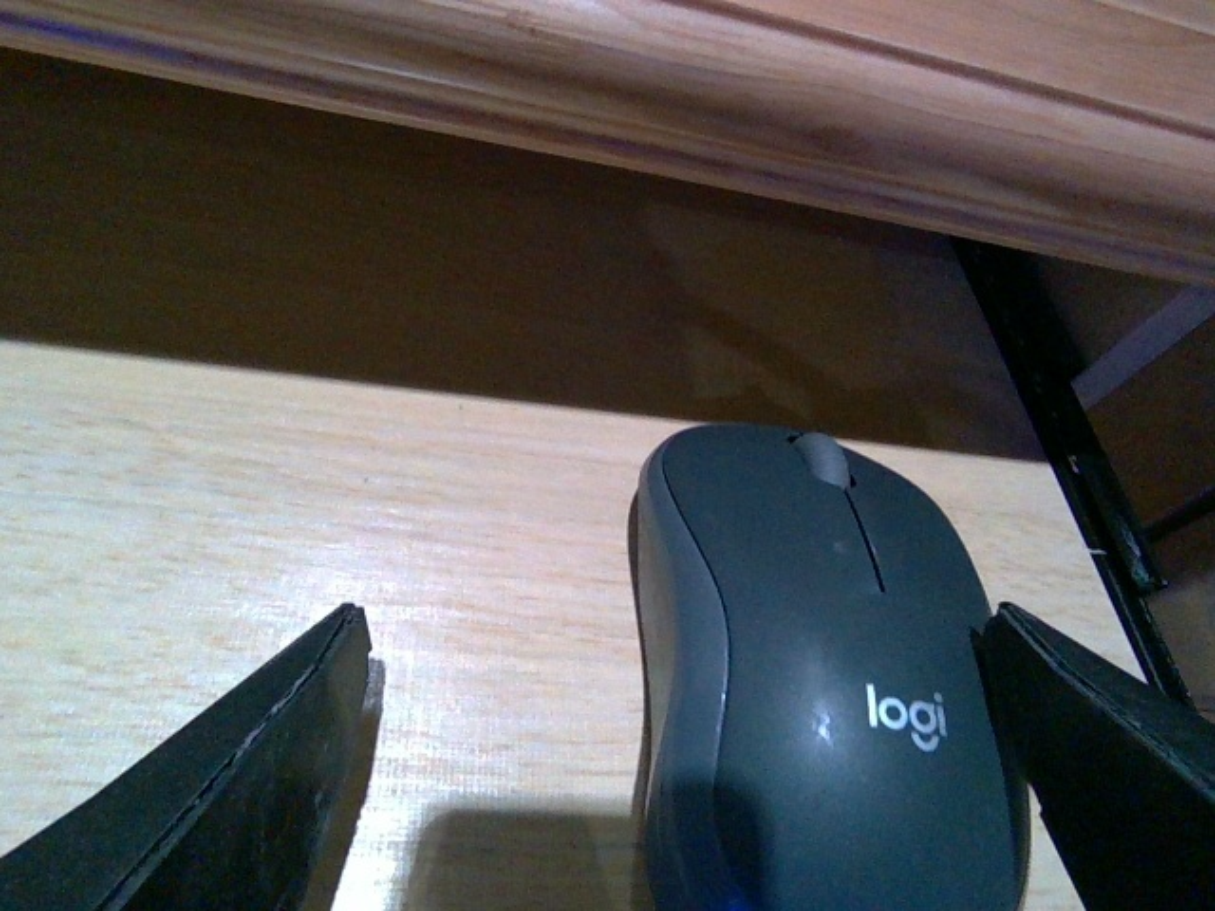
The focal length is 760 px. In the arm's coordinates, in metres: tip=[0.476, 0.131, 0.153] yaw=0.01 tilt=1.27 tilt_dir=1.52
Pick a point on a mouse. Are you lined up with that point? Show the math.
Mouse: pixel (828, 665)
Going straight down, the gripper lands at: (643, 676)
Offset right in the image ≈ 0.020 m
Offset up in the image ≈ -0.004 m
Image right, in the arm's axes = (cos(yaw), sin(yaw)) = (cos(0.01), sin(0.01)) = (1.000, 0.010)
Image up, in the arm's axes = (-sin(yaw), cos(yaw)) = (-0.010, 1.000)
Move = offset right · image right + offset up · image up = 0.020 · (1.000, 0.010) + (-0.004) · (-0.010, 1.000) = (0.020, -0.004) m
Goal = tip + move = (0.476, 0.131) + (0.020, -0.004) = (0.496, 0.127) m
Length of the move = √(0.020² + (-0.004)²) = 0.02040 m
Lined up (within 0.02 m)? 0.02040 ≥ 0.02, so no
